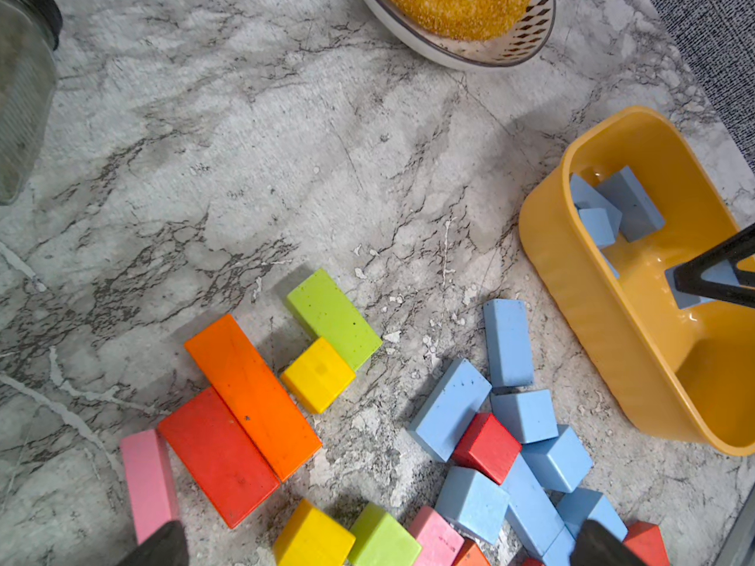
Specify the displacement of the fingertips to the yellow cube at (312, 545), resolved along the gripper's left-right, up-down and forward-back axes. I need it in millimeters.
30mm to the left, 92mm down and 62mm forward

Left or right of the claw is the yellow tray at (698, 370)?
right

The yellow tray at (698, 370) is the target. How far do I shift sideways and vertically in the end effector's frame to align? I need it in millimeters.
291mm to the right and 110mm down

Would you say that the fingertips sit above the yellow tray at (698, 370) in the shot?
no

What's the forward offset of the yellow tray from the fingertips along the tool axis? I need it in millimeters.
230mm

